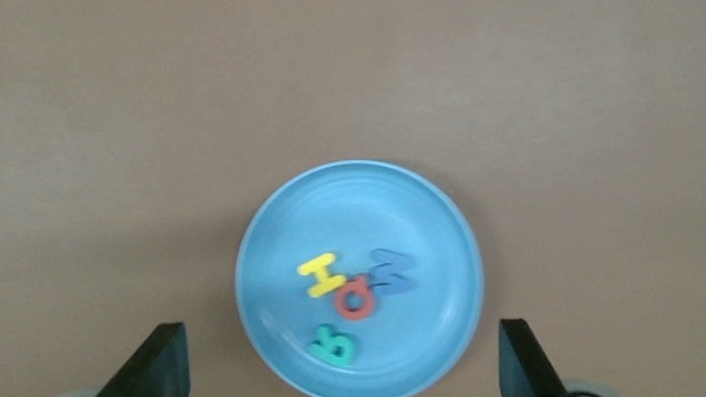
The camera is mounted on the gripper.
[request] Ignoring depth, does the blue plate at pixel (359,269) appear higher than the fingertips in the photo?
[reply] yes
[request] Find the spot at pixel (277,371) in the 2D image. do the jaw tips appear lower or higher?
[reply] higher
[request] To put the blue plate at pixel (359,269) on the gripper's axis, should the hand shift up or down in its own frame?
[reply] down
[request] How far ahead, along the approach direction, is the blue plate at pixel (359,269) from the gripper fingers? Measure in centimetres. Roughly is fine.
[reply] 27
